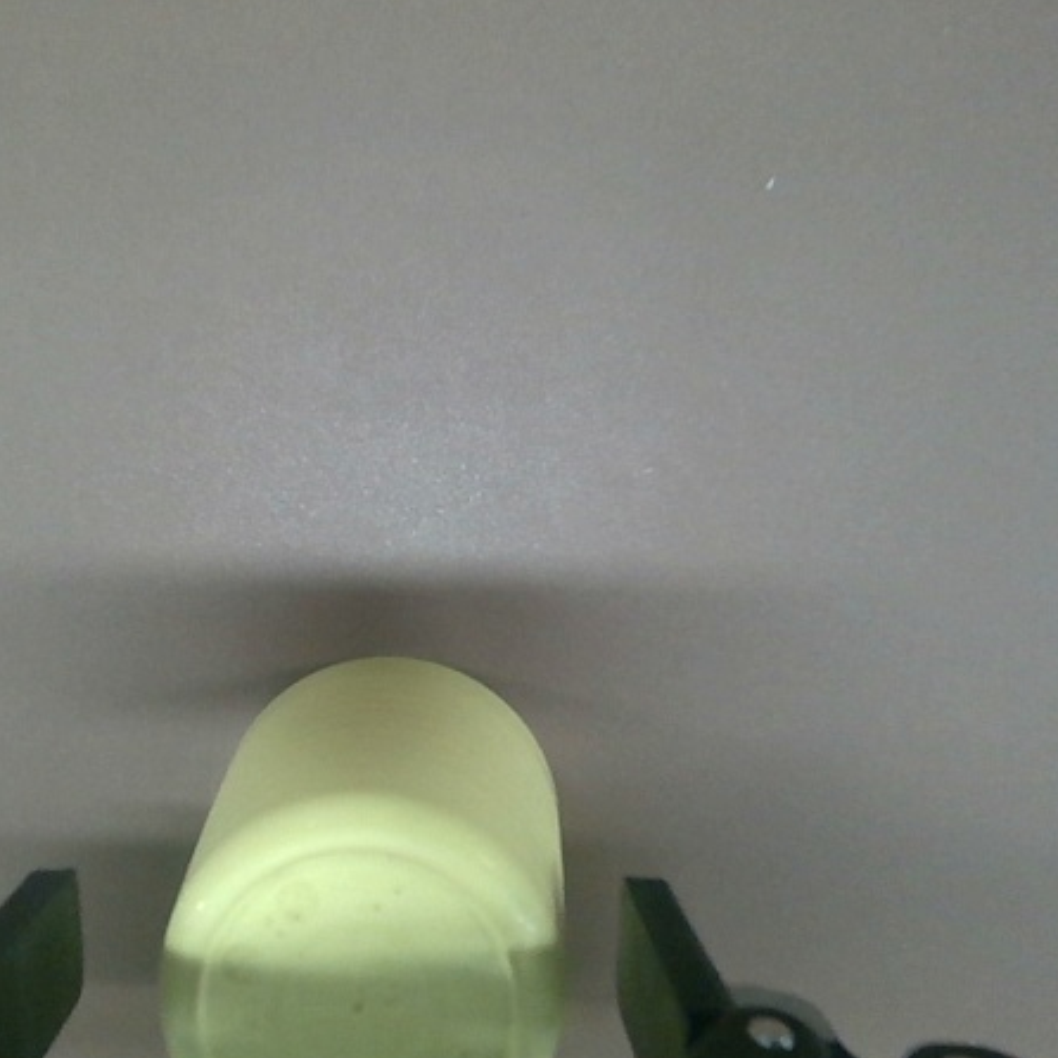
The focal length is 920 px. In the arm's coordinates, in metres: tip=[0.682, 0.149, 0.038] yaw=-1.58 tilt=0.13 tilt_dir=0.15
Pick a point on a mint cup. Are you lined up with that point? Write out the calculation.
Mint cup: pixel (361, 959)
Spot straight below the gripper: (358, 900)
Gap right in the picture ≈ 0.004 m
Gap up in the picture ≈ 0.006 m, ignoring height (the point only appears below the landing spot because of the viewpoint)
Picture right, in the arm's axes = (cos(yaw), sin(yaw)) = (cos(-1.58), sin(-1.58)) = (-0.009, -1.000)
Picture up, in the arm's axes = (-sin(yaw), cos(yaw)) = (1.000, -0.009)
Move = gap right * picture right + gap up * picture up = 0.004 * (-0.009, -1.000) + 0.006 * (1.000, -0.009) = (0.006, -0.004) m
New position = tip + move = (0.682, 0.149) + (0.006, -0.004) = (0.688, 0.145) m
Distance to move = sqrt(0.006^2 + (-0.004)^2) = 0.007 m
Lined up (within 0.02 m)? 0.007 < 0.02, so yes
